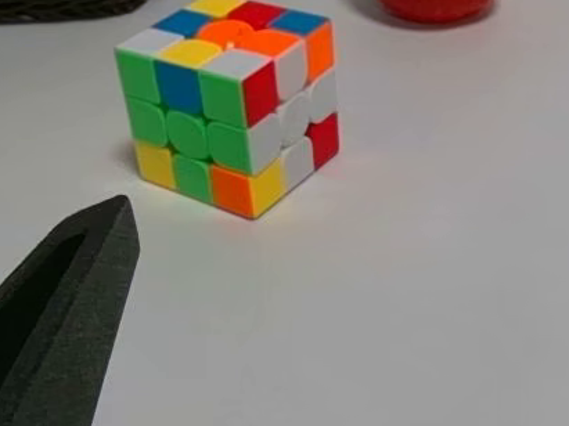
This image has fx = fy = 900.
1. Estimate the distance between the camera and the surface at [139, 22]. In centimetres, please. Use a full sentence.
The camera is separated from the surface at [139, 22] by 49.5 cm.
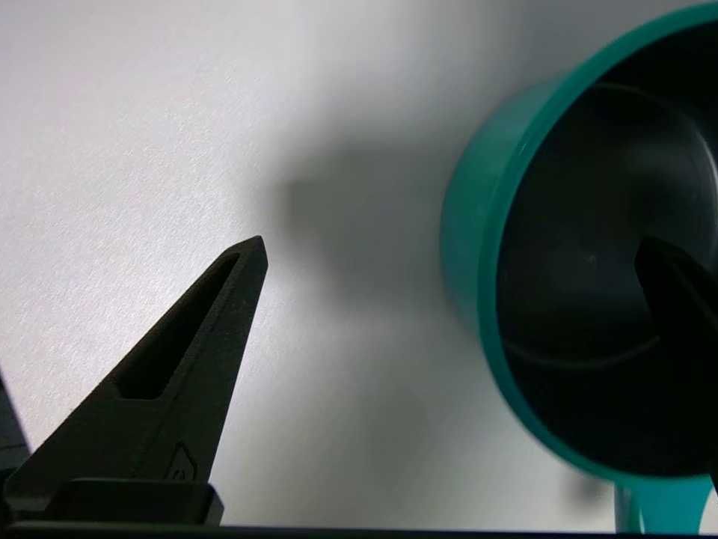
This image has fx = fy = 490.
2. Estimate the distance between the camera and the surface at [176, 180]. In centimetres, please. Use a full sentence.
The camera is separated from the surface at [176, 180] by 16.3 cm.
